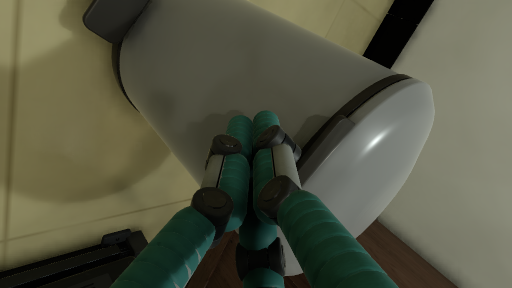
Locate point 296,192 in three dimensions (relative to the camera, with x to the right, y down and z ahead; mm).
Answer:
(13, 16, 91)

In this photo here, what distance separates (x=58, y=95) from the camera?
0.40 m

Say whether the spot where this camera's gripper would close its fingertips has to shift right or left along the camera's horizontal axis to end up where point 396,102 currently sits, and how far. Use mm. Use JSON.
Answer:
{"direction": "right", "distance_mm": 107}

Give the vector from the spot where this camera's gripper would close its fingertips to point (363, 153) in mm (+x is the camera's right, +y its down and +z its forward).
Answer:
(78, 10, 37)

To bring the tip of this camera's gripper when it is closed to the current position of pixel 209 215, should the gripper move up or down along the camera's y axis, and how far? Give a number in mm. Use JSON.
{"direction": "down", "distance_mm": 27}

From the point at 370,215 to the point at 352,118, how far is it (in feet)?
0.39

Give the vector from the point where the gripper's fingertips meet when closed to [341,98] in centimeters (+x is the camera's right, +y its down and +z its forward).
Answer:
(6.7, -3.2, 5.2)

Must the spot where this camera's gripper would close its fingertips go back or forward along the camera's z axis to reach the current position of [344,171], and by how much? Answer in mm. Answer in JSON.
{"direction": "forward", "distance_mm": 36}

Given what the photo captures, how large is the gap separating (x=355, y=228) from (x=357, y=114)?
11.8 centimetres

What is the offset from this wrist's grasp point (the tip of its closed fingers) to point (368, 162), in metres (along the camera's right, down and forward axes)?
(0.084, 0.017, 0.042)

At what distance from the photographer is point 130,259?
1.907 feet

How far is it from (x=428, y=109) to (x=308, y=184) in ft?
0.44

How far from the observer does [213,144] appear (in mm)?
131

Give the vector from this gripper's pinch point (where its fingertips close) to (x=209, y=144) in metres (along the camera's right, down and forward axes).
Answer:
(-0.043, 0.004, 0.103)

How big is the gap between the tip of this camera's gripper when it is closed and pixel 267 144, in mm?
41

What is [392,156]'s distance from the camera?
22.7 centimetres

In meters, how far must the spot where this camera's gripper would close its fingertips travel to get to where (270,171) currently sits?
0.06

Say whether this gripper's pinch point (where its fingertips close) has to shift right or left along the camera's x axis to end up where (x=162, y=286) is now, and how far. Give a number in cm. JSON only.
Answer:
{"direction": "left", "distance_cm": 2.2}

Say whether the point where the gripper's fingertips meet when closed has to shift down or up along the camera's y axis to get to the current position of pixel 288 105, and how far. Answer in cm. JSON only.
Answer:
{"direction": "up", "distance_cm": 2.8}

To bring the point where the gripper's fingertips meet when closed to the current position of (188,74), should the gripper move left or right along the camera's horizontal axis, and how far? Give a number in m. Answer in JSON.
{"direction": "left", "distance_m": 0.070}
